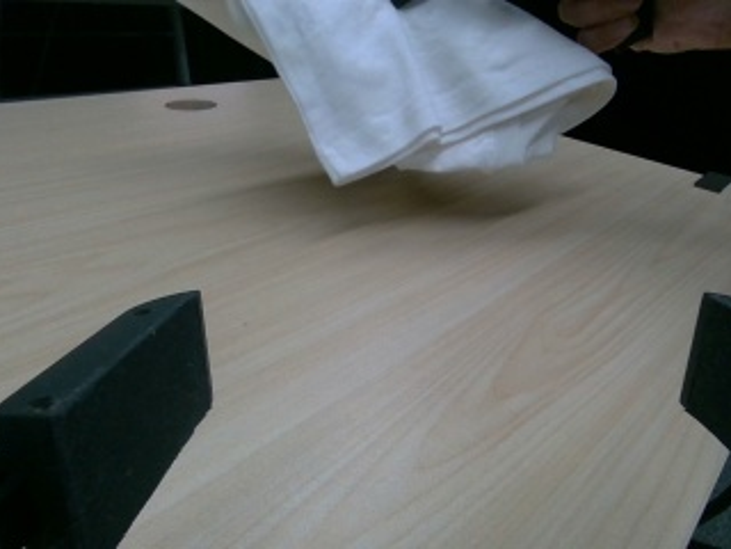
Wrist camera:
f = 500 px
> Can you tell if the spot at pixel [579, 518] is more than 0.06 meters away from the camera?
yes
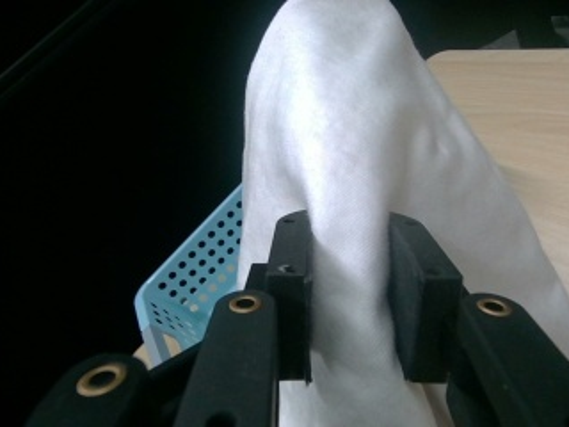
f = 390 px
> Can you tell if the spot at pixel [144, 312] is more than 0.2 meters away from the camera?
yes
